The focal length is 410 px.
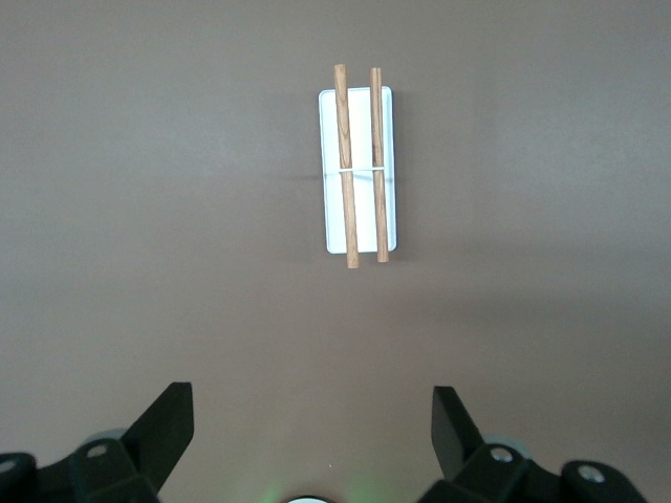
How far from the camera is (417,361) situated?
0.655 metres

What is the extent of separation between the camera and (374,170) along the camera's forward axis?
51.0 cm

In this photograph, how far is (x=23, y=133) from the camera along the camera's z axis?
2.042 ft

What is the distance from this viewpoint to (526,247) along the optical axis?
61.9cm

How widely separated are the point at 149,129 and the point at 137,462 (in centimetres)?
60.5

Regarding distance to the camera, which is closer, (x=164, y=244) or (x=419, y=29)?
(x=419, y=29)

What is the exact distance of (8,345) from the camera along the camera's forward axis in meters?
0.679

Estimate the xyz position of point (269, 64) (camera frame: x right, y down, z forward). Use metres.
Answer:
(-0.101, -0.281, 0.593)

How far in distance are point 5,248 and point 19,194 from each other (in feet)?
0.308

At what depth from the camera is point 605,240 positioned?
24.10 inches

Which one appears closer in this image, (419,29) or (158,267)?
(419,29)

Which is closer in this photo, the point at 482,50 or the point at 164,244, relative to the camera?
the point at 482,50

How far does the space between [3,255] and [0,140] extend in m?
0.181

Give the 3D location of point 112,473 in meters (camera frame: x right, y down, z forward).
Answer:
(-0.054, 0.052, 0.096)

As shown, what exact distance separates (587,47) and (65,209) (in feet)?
2.688

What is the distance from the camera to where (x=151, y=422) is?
0.394ft

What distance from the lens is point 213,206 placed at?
63.0 centimetres
